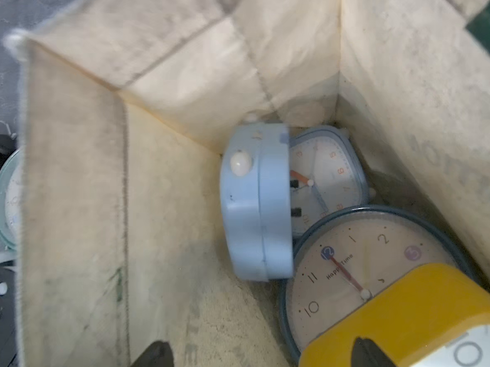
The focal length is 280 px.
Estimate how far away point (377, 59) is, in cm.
13.1
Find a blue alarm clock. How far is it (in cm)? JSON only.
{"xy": [257, 184], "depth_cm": 15.0}
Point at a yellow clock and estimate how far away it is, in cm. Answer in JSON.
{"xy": [473, 357], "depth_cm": 10.8}
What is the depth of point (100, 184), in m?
0.09
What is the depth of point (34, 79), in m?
0.07
